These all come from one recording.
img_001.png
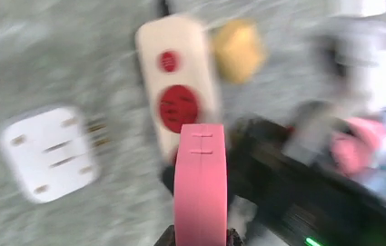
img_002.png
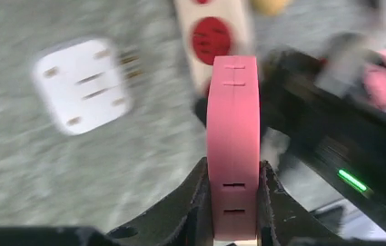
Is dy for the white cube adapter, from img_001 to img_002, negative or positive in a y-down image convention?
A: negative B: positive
A

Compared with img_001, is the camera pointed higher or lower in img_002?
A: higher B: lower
B

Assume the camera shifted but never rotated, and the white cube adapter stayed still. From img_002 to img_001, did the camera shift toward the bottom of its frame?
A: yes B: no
B

